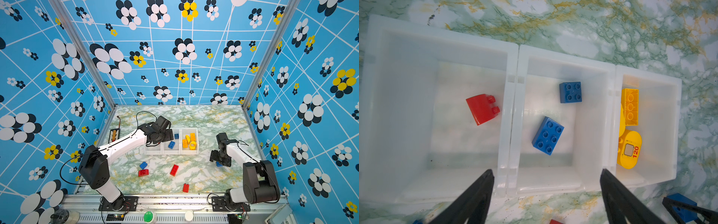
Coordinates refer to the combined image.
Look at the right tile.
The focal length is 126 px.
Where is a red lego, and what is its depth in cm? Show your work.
Location: (483, 108)
Edges: (478, 95), (489, 120)
Apparent size = sqrt((489 - 478)**2 + (120 - 95)**2) = 27 px
Physical size ~ 3.2 cm
Distance = focal length * physical size / apparent size = 126 * 3.2 / 27 = 14.9 cm
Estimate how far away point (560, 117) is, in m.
0.222
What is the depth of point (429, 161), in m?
0.177
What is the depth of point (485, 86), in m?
0.193
